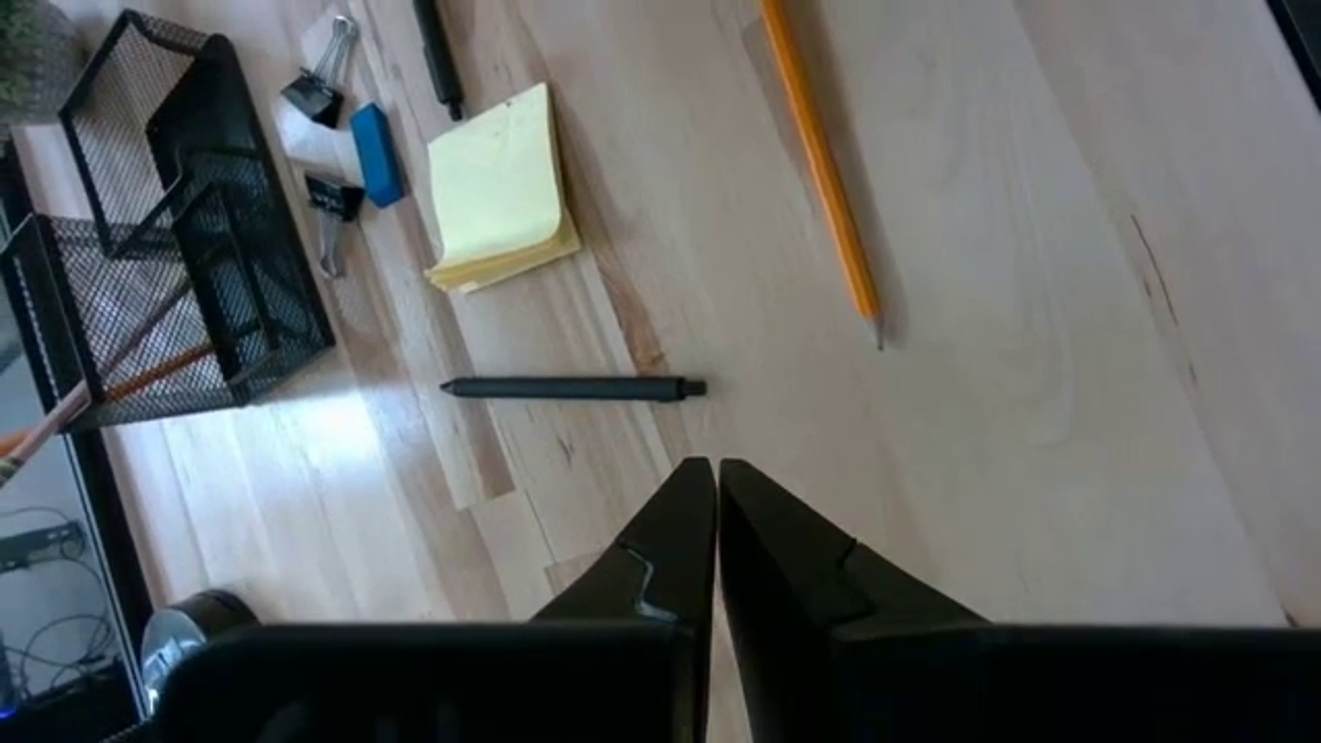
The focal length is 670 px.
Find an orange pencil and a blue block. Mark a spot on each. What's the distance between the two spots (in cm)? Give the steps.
Orange pencil: pixel (828, 182), depth ~ 23.6 cm
Blue block: pixel (382, 182), depth ~ 34.0 cm
Difference in the image plane ~ 20.5 cm
Depth difference = 34.0 - 23.6 = 10.4 cm
Total distance = sqrt(difference in the image plane**2 + depth difference**2) = sqrt(20.5**2 + 10.4**2) = 23.0 cm
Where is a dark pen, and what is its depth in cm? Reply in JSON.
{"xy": [442, 71], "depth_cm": 31.6}
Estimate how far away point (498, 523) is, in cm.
33.5
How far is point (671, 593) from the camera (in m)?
0.063
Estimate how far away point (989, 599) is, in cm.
22.8
